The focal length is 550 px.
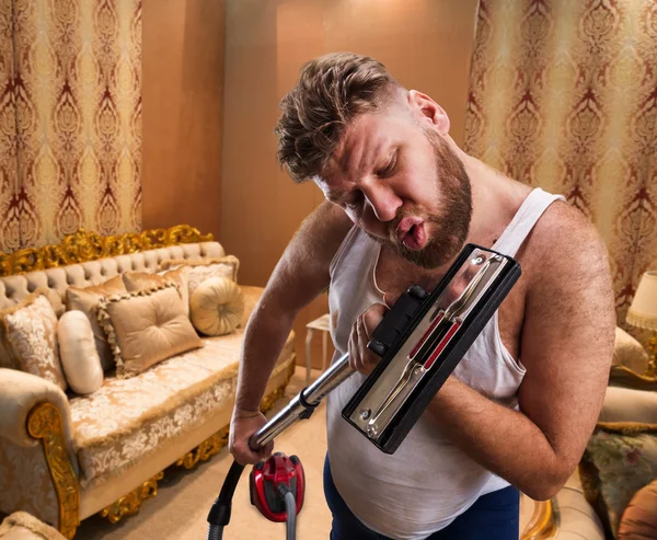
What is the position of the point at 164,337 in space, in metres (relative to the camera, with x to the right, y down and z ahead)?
(-0.83, 0.34, 2.77)

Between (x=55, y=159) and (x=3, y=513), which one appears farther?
(x=55, y=159)

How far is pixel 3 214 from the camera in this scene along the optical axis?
2678 millimetres

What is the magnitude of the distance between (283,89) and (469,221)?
3.58 m

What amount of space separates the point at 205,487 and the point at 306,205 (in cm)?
222

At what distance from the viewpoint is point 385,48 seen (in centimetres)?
377

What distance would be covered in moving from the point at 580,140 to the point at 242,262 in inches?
103

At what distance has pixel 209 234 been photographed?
388 centimetres

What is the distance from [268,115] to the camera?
4207 millimetres

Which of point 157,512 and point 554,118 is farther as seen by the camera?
point 554,118

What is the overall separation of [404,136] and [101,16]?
9.68ft

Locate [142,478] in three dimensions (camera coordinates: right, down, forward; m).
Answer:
(-0.77, 0.86, 2.27)

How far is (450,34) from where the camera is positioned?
3590mm

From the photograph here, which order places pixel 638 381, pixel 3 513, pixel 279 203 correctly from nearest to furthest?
pixel 638 381 → pixel 3 513 → pixel 279 203

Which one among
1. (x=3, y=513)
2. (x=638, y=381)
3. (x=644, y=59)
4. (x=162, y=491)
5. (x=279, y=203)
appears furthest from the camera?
(x=279, y=203)

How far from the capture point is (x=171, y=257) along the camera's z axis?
350cm

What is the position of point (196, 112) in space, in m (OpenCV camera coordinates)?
(-0.97, -1.16, 4.04)

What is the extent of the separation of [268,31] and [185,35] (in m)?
0.64

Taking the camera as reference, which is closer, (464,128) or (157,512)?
(157,512)

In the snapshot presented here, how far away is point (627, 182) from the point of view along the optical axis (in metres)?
3.35

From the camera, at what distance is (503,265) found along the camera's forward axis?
0.56 metres

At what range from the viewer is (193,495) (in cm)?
248

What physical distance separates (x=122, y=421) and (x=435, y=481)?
1.62m
